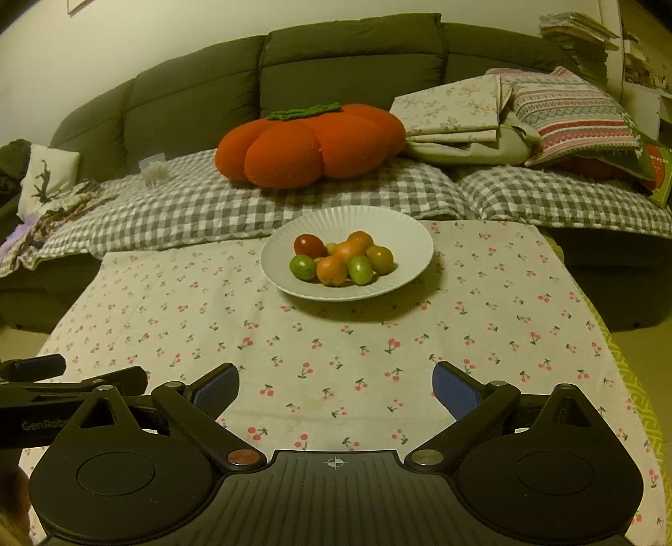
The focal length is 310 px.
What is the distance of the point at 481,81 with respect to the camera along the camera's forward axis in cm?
54.7

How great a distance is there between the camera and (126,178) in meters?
0.897

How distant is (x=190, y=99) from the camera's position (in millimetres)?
846

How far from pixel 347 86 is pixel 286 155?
0.549 meters

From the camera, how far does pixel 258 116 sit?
35.27 inches

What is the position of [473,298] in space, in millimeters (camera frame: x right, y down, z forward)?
(156, 9, 337)

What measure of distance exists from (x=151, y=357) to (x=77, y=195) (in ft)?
2.968

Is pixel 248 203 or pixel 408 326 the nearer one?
pixel 408 326

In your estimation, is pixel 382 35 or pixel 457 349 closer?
pixel 457 349

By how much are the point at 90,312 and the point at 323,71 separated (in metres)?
0.887

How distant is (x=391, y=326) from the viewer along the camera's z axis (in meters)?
0.321

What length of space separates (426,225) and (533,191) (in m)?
0.226

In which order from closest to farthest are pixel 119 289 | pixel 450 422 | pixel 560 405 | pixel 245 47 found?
1. pixel 560 405
2. pixel 450 422
3. pixel 119 289
4. pixel 245 47

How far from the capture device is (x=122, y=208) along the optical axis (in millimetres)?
553

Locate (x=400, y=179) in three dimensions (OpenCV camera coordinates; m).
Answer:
(0.111, -0.193, 0.513)

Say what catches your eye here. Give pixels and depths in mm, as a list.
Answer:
- white ribbed plate (387, 222): 433 mm
- red tomato (308, 245): 383 mm
- striped pillow (576, 117): 427 mm
- green sofa (345, 63): 770 mm

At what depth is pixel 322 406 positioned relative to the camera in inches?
10.11

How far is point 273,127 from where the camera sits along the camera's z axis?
1.559 ft
